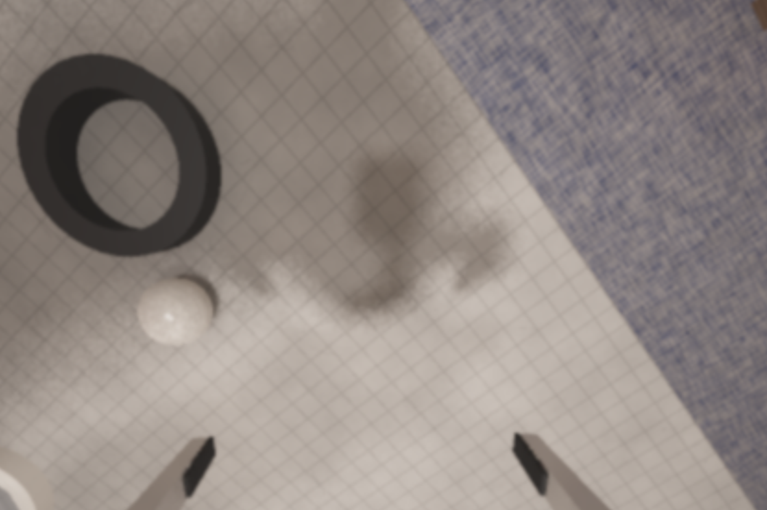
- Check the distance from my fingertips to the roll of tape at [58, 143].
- approx. 24.2 cm
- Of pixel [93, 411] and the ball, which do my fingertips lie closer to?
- the ball
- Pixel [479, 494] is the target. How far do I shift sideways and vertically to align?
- 9.8 cm to the right, 14.7 cm down
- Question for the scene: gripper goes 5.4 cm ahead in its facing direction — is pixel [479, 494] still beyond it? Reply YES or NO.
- YES
